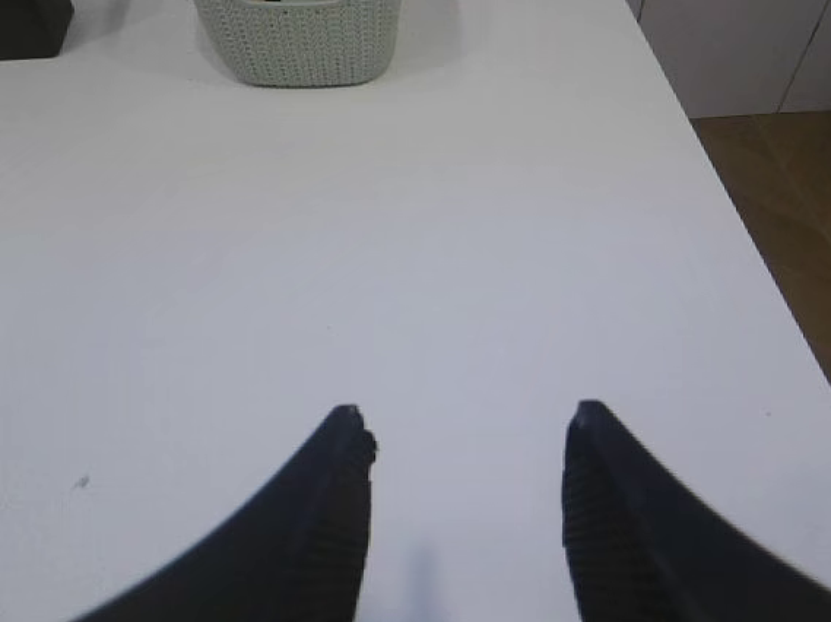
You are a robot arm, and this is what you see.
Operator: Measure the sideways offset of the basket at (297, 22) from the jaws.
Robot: 10.6 cm to the left
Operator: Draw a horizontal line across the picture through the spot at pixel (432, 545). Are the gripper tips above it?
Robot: yes
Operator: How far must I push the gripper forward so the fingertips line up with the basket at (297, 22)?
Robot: 42.8 cm
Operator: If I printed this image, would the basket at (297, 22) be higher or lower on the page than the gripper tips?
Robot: higher
